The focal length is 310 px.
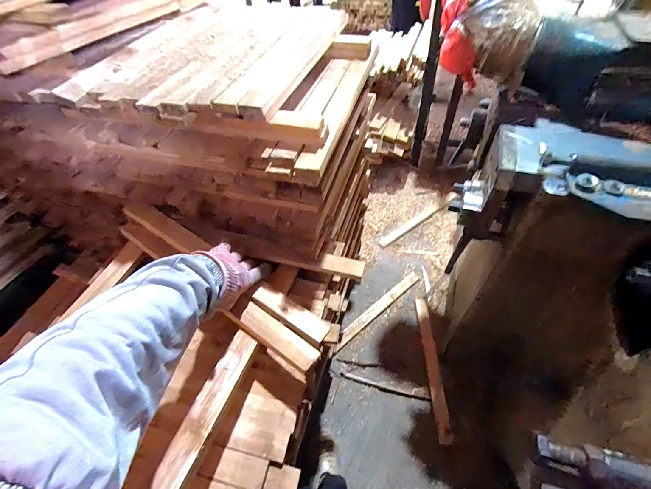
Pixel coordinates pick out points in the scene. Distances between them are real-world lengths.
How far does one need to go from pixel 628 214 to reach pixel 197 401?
0.666 meters

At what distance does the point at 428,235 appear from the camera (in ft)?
4.738

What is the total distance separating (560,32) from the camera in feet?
1.748

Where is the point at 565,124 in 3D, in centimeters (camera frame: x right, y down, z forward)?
(46.0, -22.9, 57.5)

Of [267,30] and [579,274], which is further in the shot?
[267,30]

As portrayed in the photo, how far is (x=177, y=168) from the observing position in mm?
616

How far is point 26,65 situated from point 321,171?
546 mm

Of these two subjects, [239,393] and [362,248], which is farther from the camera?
[362,248]

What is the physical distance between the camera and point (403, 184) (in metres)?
1.692

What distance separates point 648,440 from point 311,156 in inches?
22.87

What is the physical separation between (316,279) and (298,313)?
0.594 ft

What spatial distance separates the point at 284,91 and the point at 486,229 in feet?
1.481

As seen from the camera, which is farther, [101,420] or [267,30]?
[267,30]

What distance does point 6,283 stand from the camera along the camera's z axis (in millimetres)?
1200

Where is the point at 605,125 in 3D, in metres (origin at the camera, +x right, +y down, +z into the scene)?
(0.521, -0.220, 0.558)

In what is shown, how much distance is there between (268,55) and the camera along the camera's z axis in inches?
22.95

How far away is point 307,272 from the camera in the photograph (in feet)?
2.377

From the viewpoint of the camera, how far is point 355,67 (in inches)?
26.55

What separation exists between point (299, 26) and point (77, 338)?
0.723m

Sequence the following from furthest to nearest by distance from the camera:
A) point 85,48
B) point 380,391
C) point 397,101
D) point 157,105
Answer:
point 397,101 → point 380,391 → point 85,48 → point 157,105

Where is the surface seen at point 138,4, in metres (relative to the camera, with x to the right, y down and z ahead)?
(-0.384, -0.493, 0.637)

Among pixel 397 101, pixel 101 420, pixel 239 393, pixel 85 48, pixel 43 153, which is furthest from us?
pixel 397 101

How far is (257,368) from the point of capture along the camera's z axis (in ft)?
1.844
